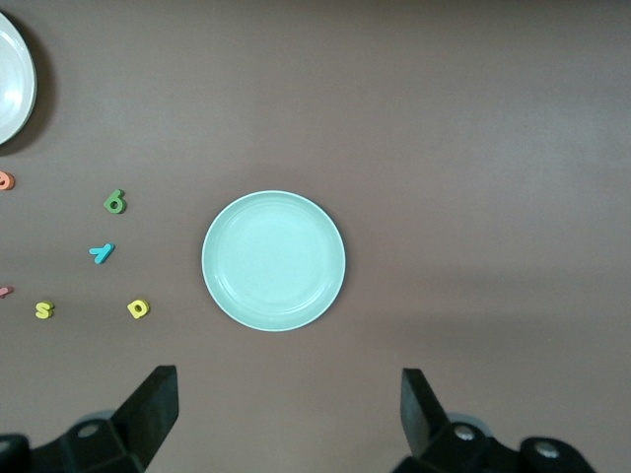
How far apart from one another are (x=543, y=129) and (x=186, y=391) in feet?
2.123

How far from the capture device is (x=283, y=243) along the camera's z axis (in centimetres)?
54.4

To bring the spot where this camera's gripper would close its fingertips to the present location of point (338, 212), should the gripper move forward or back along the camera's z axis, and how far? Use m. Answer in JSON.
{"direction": "forward", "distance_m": 0.380}

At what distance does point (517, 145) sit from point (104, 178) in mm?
585

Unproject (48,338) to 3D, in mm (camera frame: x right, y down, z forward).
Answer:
(-409, 153, 574)

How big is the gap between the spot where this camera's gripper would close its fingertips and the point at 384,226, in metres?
0.403

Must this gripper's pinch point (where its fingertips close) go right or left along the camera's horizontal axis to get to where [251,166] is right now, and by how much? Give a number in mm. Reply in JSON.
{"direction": "left", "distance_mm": 82}

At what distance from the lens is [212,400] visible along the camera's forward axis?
1.916 feet

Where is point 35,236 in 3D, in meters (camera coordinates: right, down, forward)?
(-0.413, -0.002, 0.553)

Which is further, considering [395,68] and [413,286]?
[413,286]

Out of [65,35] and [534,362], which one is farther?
[534,362]

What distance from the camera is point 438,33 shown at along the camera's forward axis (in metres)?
0.511

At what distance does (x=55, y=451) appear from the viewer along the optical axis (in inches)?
3.97

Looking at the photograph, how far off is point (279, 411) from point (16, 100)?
581 mm

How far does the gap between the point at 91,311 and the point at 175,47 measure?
0.401m

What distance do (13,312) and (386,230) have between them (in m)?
0.572

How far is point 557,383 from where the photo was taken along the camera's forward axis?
57.4 cm

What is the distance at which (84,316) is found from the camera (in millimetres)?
569

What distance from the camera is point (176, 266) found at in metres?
0.557

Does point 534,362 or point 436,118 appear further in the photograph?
point 534,362

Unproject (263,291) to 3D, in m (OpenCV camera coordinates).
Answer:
(-0.079, 0.077, 0.554)

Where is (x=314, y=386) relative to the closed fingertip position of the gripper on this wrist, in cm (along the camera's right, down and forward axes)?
(0.5, 16.7, 41.5)

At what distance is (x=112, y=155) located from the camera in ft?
1.760

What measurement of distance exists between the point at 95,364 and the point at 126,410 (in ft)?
1.836

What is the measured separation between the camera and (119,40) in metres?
0.515
